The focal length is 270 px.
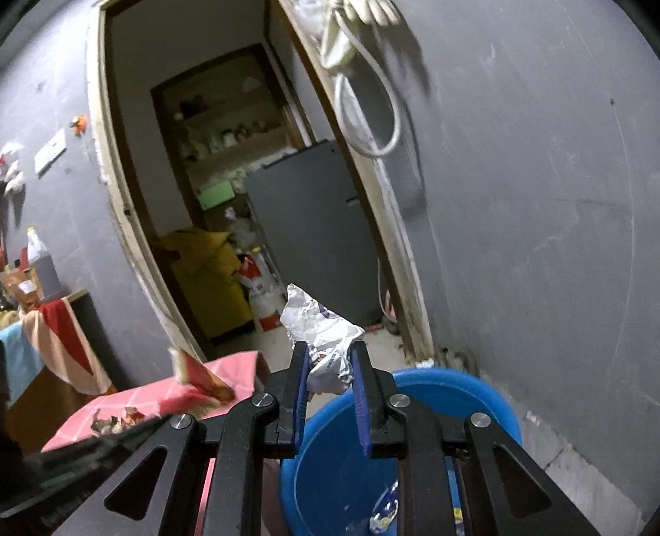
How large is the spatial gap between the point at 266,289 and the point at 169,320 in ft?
3.093

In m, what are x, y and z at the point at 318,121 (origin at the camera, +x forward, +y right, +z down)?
(1.431, -0.067, -0.879)

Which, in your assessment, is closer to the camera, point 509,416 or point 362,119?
point 509,416

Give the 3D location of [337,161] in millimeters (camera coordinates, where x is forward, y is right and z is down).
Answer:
(1066, 31, -447)

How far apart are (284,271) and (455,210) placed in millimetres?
699

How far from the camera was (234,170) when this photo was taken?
1788mm

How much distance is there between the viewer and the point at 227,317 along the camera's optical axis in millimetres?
1639

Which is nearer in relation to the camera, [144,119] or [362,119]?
[362,119]

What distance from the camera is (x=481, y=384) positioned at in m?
0.256

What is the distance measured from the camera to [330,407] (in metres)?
0.329

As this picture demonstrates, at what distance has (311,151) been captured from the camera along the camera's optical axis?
102.7 centimetres

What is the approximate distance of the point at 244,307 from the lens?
1.647m

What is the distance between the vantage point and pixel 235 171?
1790 millimetres

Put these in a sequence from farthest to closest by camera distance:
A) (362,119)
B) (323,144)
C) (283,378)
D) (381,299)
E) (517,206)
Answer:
(381,299) → (323,144) → (362,119) → (517,206) → (283,378)

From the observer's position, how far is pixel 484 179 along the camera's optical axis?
0.470 meters

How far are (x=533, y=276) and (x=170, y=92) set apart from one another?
2.465 metres

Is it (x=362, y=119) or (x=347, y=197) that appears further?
(x=347, y=197)

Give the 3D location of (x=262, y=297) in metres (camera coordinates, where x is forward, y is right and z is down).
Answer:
(1.613, -0.415, 0.184)

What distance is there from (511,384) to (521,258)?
0.395 m

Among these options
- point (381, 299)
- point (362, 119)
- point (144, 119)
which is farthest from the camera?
point (144, 119)

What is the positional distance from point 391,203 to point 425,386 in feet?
1.792

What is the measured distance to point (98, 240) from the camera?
563 millimetres

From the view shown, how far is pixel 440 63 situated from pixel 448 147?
0.204 metres
